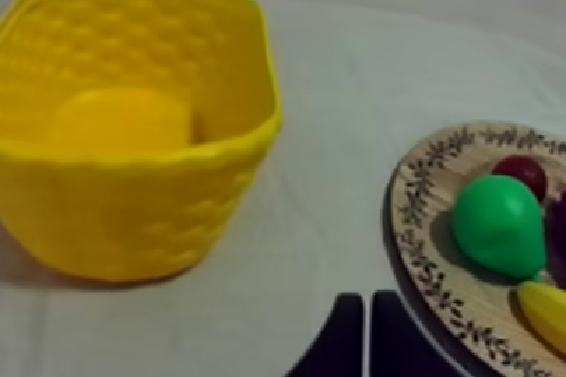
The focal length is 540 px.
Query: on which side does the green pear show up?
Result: right
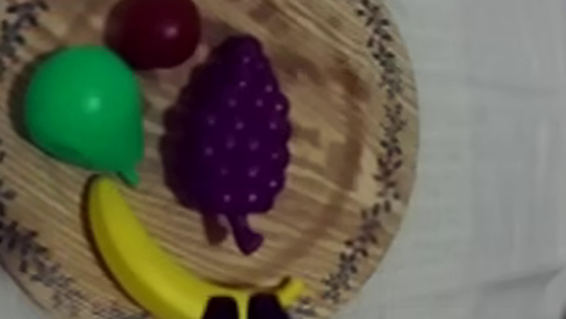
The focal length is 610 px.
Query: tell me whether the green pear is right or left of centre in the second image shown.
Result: left
